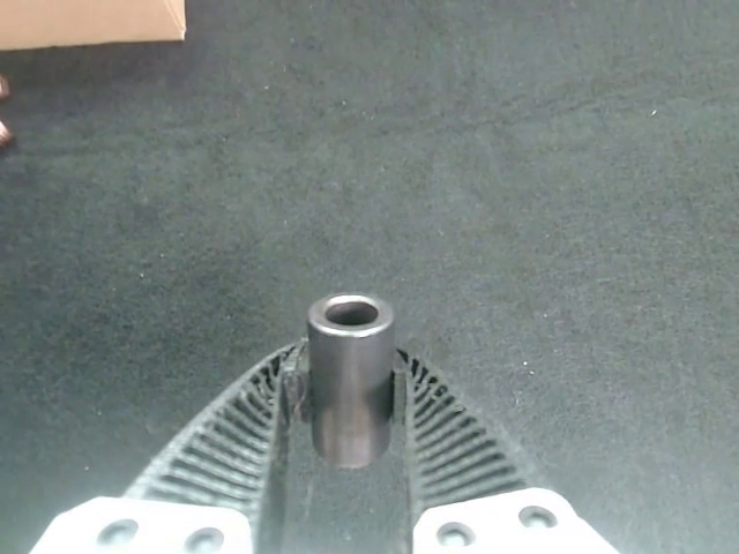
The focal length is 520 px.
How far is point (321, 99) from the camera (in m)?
0.22
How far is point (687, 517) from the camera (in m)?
0.19
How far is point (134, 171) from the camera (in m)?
0.21
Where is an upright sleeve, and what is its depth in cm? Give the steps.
Pixel: (348, 404)
Edges: (351, 293), (351, 468)
Apparent size = 468 - 293 = 175 px
Real size ≈ 4.2 cm
Depth = focal length * real size / apparent size = 520 * 4.2 / 175 = 12.5 cm
